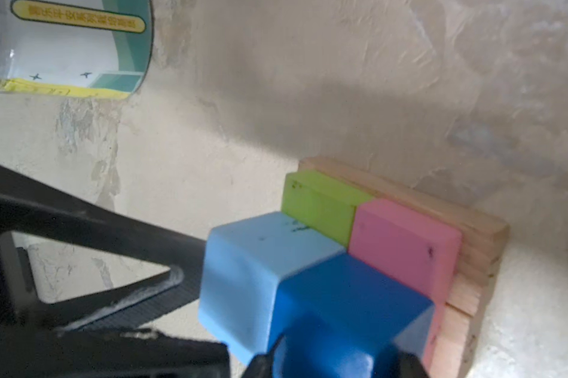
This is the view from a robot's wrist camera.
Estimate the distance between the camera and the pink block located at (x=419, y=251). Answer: 0.108 m
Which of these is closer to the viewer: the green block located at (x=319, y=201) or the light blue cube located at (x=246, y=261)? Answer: the light blue cube
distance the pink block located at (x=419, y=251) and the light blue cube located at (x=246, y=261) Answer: 0.046 m
